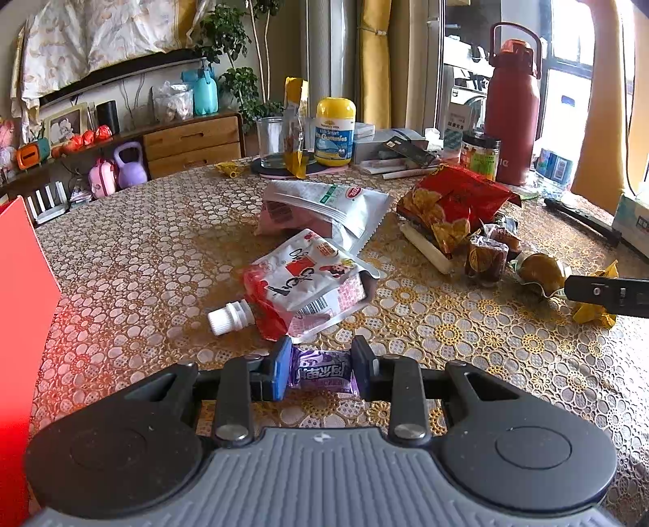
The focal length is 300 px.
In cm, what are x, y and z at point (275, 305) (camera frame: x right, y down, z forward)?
(-2.6, 2.0, 17.3)

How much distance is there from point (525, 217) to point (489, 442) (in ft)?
1.25

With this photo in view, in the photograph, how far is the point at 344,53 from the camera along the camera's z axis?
4.140 ft

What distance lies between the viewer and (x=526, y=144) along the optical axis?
390 millimetres

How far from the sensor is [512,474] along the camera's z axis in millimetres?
42

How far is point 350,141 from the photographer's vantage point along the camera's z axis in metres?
0.43

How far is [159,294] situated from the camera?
0.708 feet

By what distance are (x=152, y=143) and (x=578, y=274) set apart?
5.158ft

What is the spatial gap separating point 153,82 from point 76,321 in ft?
5.63

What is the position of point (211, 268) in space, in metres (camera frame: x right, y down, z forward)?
(-0.092, -0.001, 0.243)

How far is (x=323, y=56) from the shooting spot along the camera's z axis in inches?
49.80

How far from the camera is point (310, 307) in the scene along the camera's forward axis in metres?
0.17

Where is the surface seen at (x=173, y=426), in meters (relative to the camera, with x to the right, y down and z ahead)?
(-0.034, 0.036, 0.058)

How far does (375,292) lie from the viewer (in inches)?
8.45

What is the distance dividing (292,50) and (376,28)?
48.5 cm

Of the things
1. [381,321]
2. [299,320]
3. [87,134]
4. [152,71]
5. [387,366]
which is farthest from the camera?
[152,71]

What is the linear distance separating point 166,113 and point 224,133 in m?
0.33

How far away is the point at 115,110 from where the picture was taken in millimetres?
1225

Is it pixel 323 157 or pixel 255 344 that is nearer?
pixel 255 344

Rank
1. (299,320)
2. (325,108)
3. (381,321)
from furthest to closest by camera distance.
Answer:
(325,108) → (381,321) → (299,320)

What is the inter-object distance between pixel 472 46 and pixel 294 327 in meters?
1.94

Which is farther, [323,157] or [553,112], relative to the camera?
[553,112]
